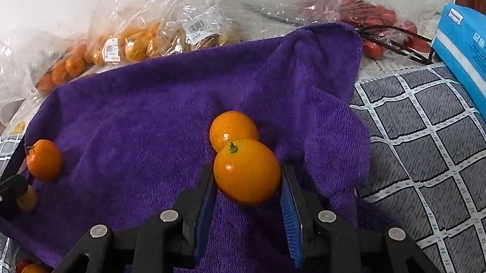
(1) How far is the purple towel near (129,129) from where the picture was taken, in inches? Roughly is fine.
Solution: That's 8 inches.
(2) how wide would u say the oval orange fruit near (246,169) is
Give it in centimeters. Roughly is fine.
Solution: It measures about 3 centimeters.
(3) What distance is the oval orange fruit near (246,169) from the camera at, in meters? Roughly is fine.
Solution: 0.10 meters from the camera.
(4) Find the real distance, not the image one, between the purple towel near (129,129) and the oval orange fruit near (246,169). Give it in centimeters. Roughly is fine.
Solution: Looks like 16 centimeters.
